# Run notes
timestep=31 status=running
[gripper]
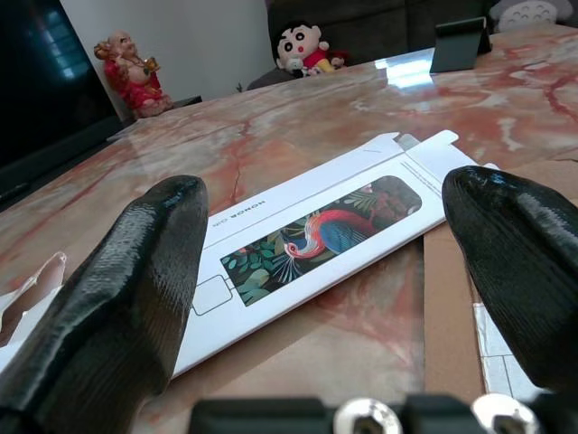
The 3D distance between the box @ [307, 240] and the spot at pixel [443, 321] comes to 88 mm.
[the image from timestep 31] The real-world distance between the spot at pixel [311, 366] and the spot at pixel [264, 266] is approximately 64 mm.
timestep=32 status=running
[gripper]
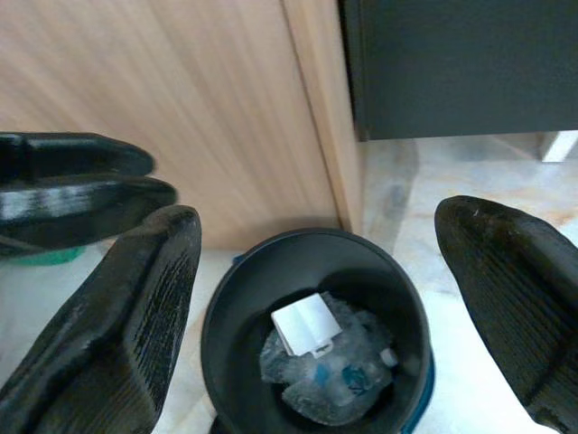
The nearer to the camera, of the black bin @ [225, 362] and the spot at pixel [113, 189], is the spot at pixel [113, 189].
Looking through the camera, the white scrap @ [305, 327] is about 614 mm away.
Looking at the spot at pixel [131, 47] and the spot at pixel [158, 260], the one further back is the spot at pixel [131, 47].
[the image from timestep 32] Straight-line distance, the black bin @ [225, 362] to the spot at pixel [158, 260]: 467 mm.
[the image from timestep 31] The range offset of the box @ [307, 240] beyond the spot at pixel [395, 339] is 52 mm.
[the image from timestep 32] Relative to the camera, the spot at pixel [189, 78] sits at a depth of 354 mm.
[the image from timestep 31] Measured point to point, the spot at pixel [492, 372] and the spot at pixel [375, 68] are 684 mm apart.
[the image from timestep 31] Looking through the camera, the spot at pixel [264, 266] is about 214 mm away.
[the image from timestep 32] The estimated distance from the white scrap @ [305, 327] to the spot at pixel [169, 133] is 378 mm.
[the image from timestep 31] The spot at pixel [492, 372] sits 139 mm from the camera.
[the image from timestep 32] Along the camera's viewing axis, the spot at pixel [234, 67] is 334 mm out.
